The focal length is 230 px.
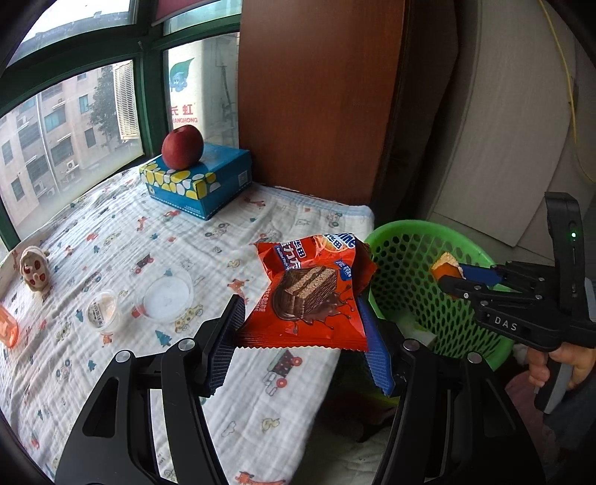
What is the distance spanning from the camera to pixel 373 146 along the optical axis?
36.8 cm

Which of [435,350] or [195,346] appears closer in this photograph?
[195,346]

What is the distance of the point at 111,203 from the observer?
1.483 feet

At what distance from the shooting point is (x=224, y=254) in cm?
34.8

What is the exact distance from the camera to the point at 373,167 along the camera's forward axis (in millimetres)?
393

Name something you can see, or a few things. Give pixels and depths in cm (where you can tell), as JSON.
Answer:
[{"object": "small figurine", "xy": [34, 269]}, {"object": "apple", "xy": [183, 146], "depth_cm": 35.6}, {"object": "blue box", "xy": [201, 179], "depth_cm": 35.6}, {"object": "green bin", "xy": [406, 239], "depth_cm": 35.7}, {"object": "red wrapper", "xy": [313, 295], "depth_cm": 11.5}]

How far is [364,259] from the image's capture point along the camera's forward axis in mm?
138

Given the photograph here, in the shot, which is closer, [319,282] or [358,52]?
[319,282]

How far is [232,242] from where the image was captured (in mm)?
369

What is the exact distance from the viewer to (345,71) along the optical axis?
0.984ft

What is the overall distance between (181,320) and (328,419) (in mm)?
368

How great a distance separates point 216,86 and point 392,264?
984 mm

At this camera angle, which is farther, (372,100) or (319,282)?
(372,100)

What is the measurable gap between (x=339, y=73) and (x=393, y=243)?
0.981 feet

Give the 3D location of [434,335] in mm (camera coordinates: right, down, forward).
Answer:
(265, 186, 370)

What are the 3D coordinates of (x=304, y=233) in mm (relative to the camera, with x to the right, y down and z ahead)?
(7, -13, 383)

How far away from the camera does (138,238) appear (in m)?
0.365

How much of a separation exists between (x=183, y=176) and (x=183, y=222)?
0.089 meters
